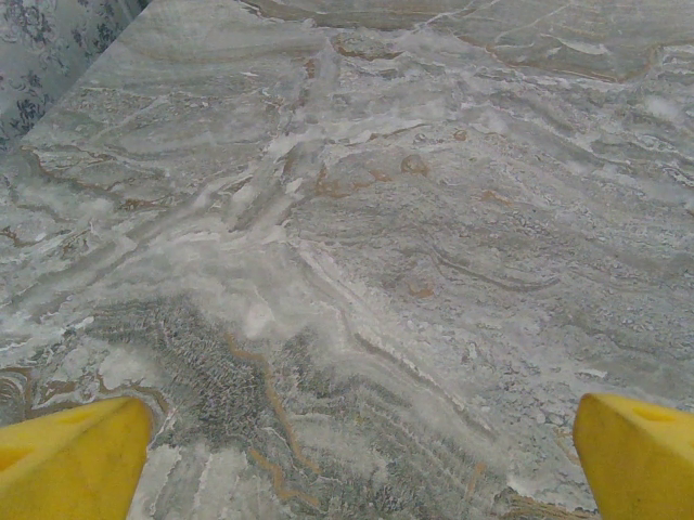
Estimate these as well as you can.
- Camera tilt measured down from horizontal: 54 degrees
